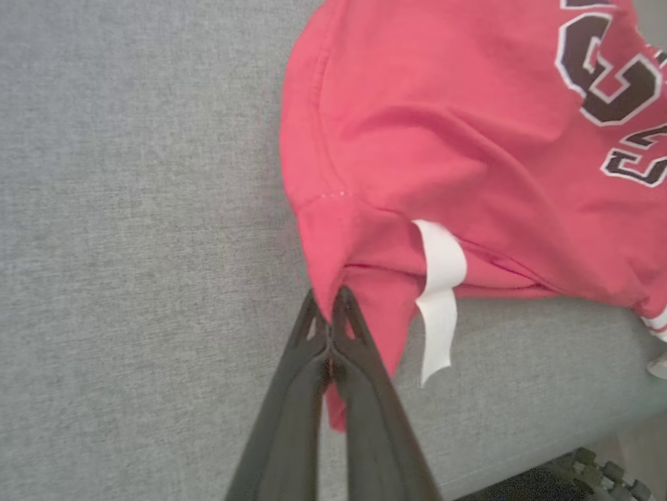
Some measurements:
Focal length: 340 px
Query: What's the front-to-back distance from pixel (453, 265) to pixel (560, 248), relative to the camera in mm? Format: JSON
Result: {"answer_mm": 36}
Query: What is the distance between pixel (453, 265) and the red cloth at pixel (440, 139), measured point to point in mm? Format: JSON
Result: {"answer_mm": 59}
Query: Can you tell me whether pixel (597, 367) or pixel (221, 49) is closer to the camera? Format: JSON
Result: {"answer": "pixel (221, 49)"}
